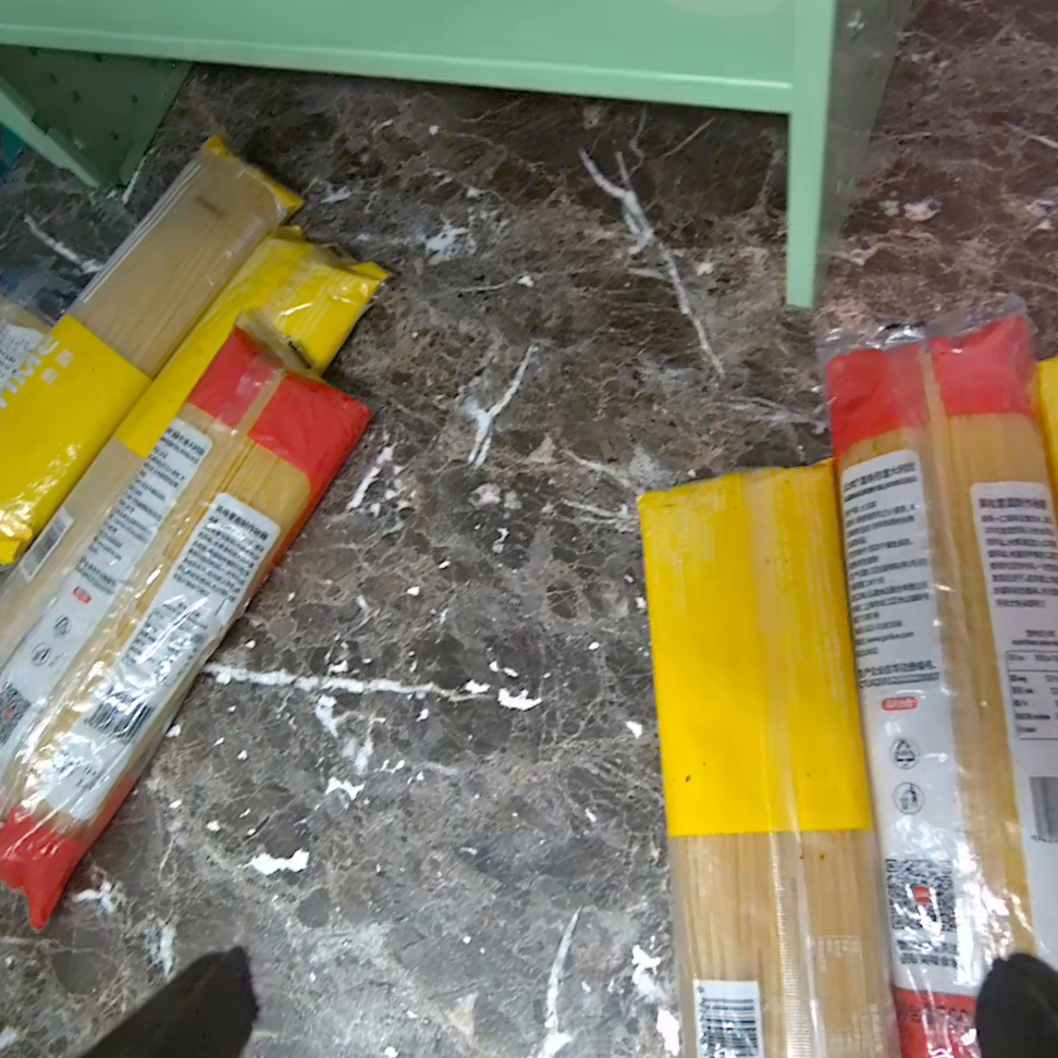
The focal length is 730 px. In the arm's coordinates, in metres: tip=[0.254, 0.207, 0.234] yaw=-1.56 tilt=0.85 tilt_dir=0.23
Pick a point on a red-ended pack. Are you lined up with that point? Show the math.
Red-ended pack: pixel (71, 717)
Going straight down, the gripper lands at: (732, 910)
Error right in the picture ≈ -0.317 m
Error up in the picture ≈ 0.082 m
Picture right, in the arm's axes = (cos(yaw), sin(yaw)) = (cos(-1.56), sin(-1.56)) = (0.011, -1.000)
Picture up, in the arm's axes = (-sin(yaw), cos(yaw)) = (1.000, 0.011)
Move = error right * picture right + error up * picture up = -0.317 * (0.011, -1.000) + 0.082 * (1.000, 0.011) = (0.079, 0.318) m
Goal = tip + move = (0.254, 0.207) + (0.079, 0.318) = (0.333, 0.525) m
Distance to move = sqrt(0.079^2 + 0.318^2) = 0.328 m
Lined up (within 0.02 m)? 0.328 >= 0.02, so no
